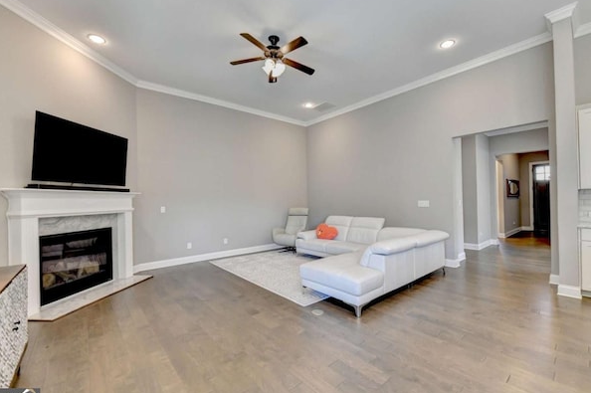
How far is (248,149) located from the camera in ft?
20.7

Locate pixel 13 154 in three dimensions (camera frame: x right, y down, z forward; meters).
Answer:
(-3.16, -0.47, 2.97)

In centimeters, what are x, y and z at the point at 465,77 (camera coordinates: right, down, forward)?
(286, -201, 445)

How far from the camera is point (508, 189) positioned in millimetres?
8288

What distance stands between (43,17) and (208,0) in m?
2.07

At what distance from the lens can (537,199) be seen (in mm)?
8766

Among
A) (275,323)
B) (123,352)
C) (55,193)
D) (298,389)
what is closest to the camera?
(298,389)

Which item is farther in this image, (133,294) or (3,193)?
(133,294)

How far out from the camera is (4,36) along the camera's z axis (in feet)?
9.50

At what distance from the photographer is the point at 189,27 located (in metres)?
3.32

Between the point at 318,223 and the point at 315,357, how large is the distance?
5200 millimetres

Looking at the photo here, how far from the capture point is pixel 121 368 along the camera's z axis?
79.4 inches

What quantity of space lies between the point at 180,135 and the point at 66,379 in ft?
14.0

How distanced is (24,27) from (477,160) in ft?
27.3

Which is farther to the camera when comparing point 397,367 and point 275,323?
point 275,323

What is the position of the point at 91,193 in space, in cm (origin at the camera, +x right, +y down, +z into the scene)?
(-281, -4, 364)

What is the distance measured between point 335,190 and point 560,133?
4188 mm

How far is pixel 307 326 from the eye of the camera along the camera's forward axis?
263 centimetres

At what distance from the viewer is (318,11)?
10.1 feet

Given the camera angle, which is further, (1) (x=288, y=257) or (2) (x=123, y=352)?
(1) (x=288, y=257)

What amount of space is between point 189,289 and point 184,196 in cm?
215

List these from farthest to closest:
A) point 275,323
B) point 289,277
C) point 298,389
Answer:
point 289,277 → point 275,323 → point 298,389

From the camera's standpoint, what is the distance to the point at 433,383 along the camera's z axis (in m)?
1.80
